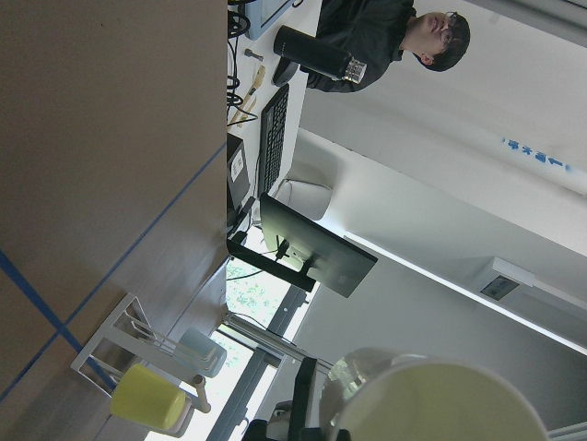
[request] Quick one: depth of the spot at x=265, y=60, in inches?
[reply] I'd estimate 41.3 inches.
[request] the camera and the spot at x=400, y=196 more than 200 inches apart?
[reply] no
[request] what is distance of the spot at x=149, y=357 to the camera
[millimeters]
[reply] Looks like 614 millimeters.
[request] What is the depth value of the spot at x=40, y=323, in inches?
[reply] The camera is 19.4 inches from the spot at x=40, y=323.
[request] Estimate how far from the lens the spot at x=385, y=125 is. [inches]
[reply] Depth: 96.8 inches.
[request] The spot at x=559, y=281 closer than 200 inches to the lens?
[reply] yes
